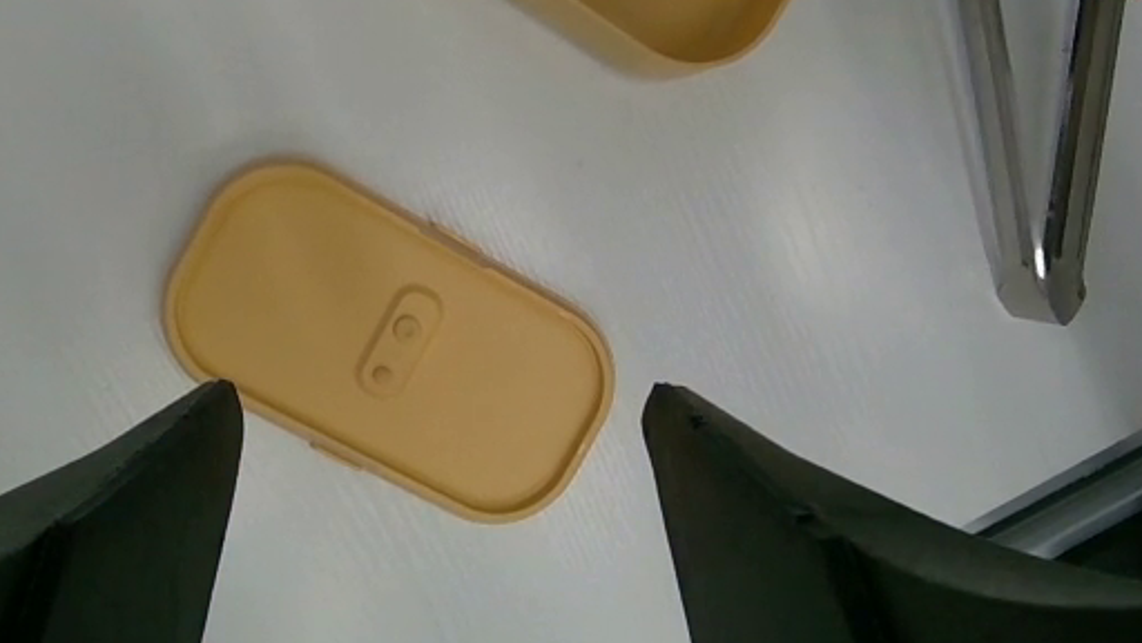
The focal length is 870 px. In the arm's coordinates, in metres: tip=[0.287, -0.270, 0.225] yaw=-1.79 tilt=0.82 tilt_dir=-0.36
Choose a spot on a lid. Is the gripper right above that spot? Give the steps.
Lid: at (355, 322)
Where the gripper would land: (375, 313)
Gap right in the picture ~ -0.007 m
Gap up in the picture ~ -0.004 m
Picture right, in the arm's axes = (cos(yaw), sin(yaw)) = (cos(-1.79), sin(-1.79)) = (-0.217, -0.976)
Picture up, in the arm's axes = (-sin(yaw), cos(yaw)) = (0.976, -0.217)
Move = gap right * picture right + gap up * picture up = -0.007 * (-0.217, -0.976) + (-0.004) * (0.976, -0.217) = (-0.002, 0.008) m
Goal = tip + move = (0.287, -0.270) + (-0.002, 0.008) = (0.285, -0.262) m
Length of the move = sqrt((-0.002)**2 + 0.008**2) = 0.008 m
Lined up (within 0.02 m)? 0.008 < 0.02, so yes
